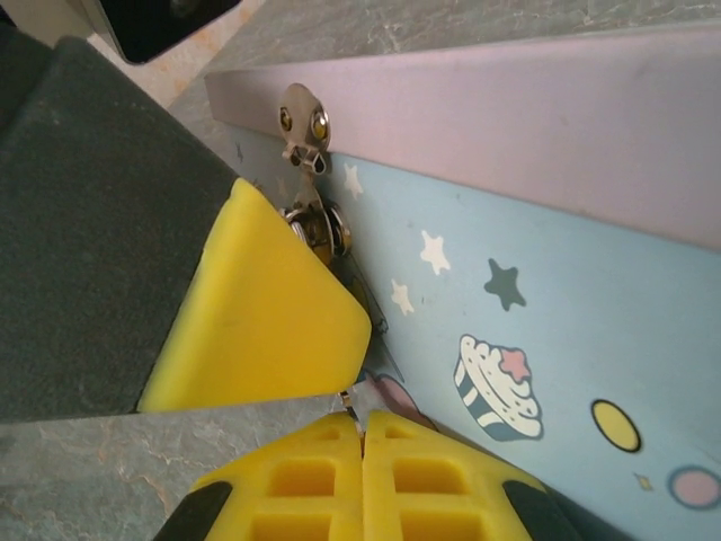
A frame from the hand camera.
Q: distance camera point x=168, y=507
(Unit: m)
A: Around 0.236 meters.
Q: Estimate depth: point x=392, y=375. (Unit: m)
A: Around 0.092 meters.
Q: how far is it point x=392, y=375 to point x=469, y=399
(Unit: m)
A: Just about 0.023 meters.
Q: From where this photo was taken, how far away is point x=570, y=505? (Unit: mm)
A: Approximately 61 millimeters.
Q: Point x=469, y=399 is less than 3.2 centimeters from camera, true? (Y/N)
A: N
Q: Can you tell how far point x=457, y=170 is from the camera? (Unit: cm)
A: Approximately 5.6 centimeters.
